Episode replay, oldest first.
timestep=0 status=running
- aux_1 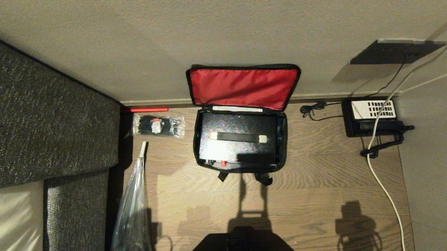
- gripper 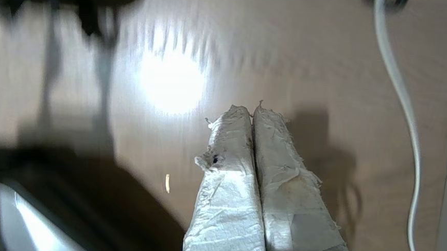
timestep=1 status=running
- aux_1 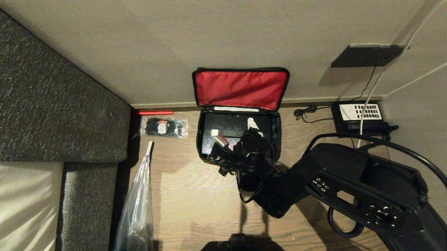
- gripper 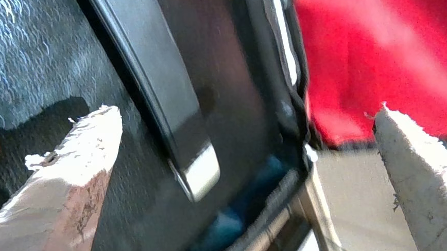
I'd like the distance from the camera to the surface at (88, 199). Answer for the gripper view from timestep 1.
Roughly 8.7 centimeters.
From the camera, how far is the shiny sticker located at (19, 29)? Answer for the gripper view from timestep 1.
Roughly 14.2 centimeters.
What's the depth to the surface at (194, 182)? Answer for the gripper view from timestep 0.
Roughly 59.6 centimeters.
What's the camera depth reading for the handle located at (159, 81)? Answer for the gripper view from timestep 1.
Roughly 18.2 centimeters.
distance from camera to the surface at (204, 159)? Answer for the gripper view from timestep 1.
Roughly 22.1 centimeters.
